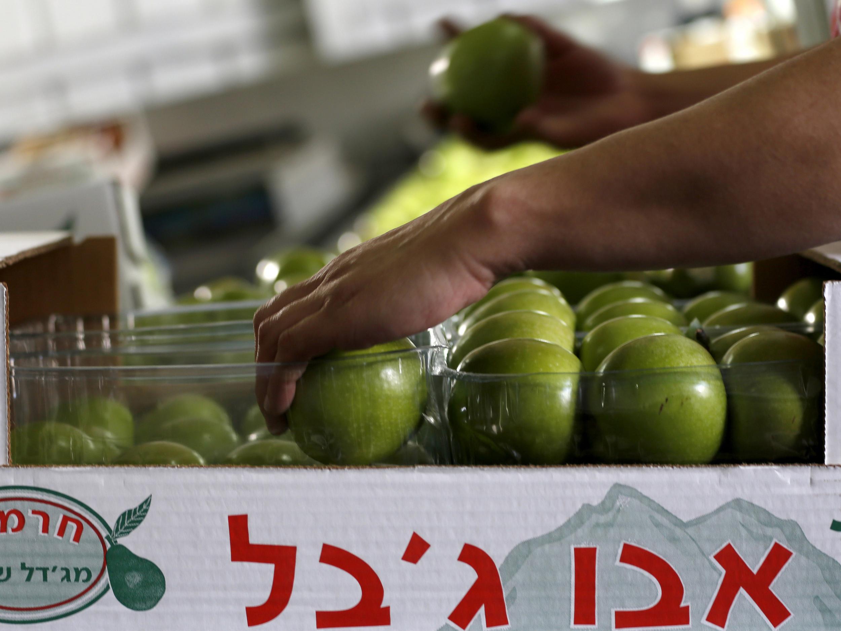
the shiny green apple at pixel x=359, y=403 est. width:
8.0 cm
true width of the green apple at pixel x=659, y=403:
7.3 cm
